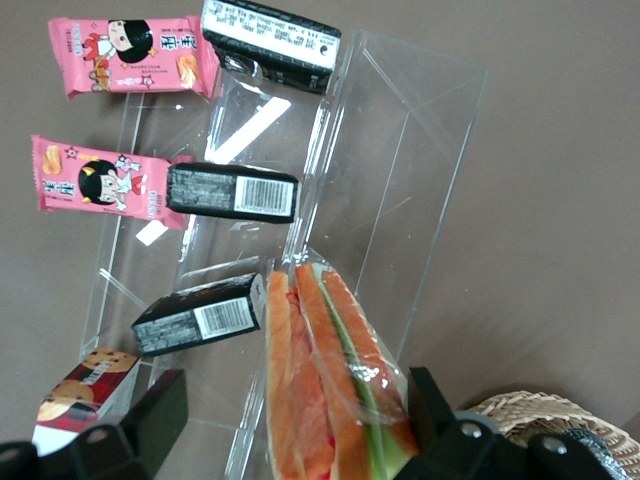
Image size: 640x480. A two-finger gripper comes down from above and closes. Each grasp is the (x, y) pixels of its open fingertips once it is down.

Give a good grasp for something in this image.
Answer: [[238, 231], [245, 151]]

